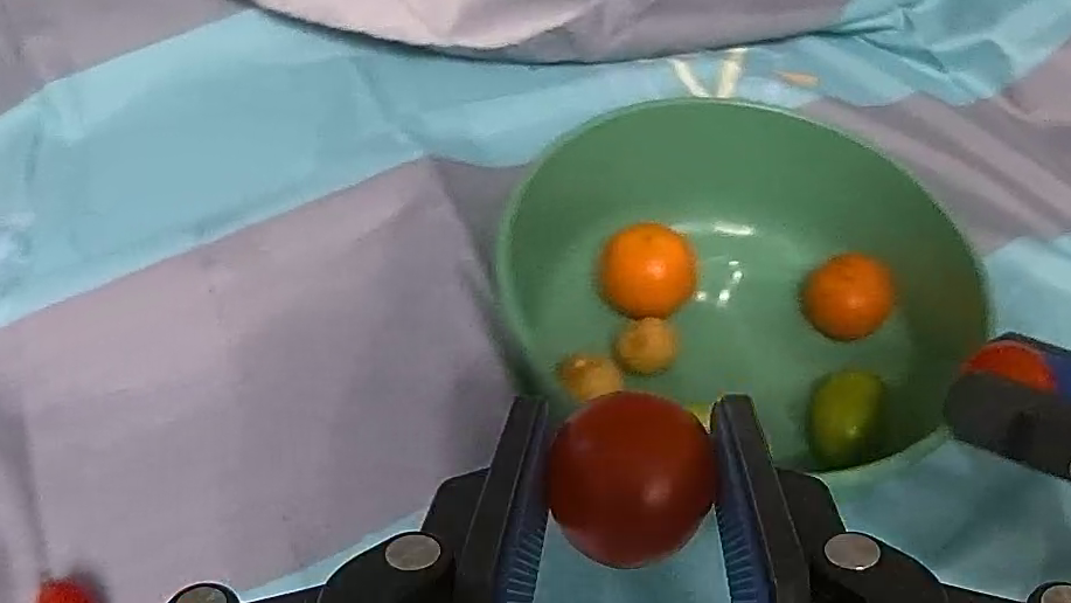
The round red fruit @ column 632, row 477: how wide? Reply in plain English.
That'd be about 1.1 inches.

Estimate the distance that separates the round red fruit @ column 632, row 477 and the green bowl @ column 769, row 192. Reply in plain English.
My estimate is 11.1 inches.

Which one is more in the foreground, the round red fruit @ column 632, row 477 or the green bowl? Reply in plain English.
It's the round red fruit.

